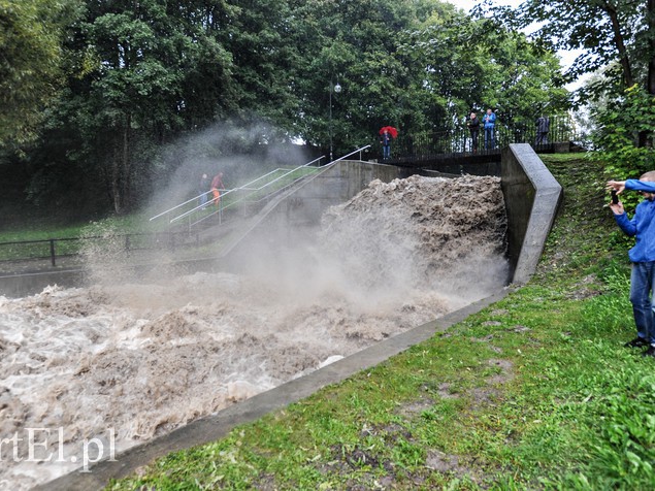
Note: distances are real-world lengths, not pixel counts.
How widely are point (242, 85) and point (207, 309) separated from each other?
1676 centimetres

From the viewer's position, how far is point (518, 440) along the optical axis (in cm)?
290

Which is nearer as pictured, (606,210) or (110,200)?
(606,210)

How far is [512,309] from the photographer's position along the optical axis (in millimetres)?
6172

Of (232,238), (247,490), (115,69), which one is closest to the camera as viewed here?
(247,490)

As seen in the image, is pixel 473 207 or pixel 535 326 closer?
pixel 535 326

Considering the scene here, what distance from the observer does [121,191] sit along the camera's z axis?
2053cm

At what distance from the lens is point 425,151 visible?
886 inches

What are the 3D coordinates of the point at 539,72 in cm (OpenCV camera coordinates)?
(1561, -1269, 3040)

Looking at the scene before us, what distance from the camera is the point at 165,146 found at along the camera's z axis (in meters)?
20.1

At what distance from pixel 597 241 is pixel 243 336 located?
701 cm

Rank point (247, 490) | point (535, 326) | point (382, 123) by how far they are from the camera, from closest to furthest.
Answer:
point (247, 490) → point (535, 326) → point (382, 123)

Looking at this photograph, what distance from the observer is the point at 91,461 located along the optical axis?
3.14m

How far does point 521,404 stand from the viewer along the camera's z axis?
3363 millimetres

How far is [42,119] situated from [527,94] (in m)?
28.4

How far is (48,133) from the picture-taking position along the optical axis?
19.6 m

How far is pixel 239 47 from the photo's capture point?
2296 centimetres

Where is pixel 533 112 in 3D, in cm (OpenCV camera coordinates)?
(630, -404, 1263)

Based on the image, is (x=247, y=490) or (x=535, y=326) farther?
(x=535, y=326)

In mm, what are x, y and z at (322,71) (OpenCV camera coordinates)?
(-309, -10664, 25422)

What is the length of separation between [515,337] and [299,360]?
3146mm

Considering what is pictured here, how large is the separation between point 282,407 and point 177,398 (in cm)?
217

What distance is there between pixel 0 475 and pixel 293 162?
23437mm
